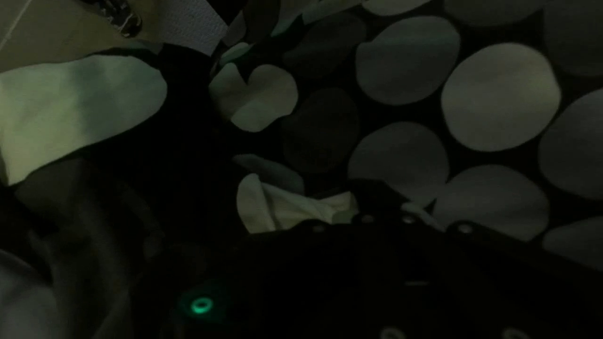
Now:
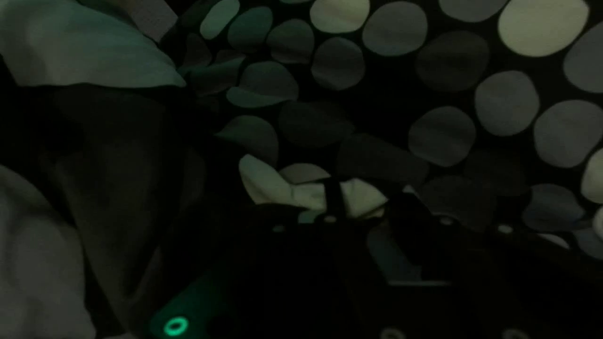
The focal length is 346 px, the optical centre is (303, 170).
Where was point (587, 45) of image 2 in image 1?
out of view
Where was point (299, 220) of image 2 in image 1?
moved
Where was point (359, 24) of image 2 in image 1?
out of view
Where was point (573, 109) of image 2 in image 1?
out of view
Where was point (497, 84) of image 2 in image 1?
out of view
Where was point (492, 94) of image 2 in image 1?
out of view
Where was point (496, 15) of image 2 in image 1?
out of view
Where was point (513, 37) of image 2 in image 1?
out of view
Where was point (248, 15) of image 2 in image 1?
out of view
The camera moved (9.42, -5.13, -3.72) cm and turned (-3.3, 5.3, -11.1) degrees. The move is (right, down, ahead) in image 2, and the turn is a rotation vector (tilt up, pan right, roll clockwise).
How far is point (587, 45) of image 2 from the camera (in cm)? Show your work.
Same point in image 1: out of view, so can't triangulate
Depth ≈ 21.4 cm
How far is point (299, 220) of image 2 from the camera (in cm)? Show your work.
Same point in image 1: it moved, so can't triangulate
Depth ≈ 13.0 cm
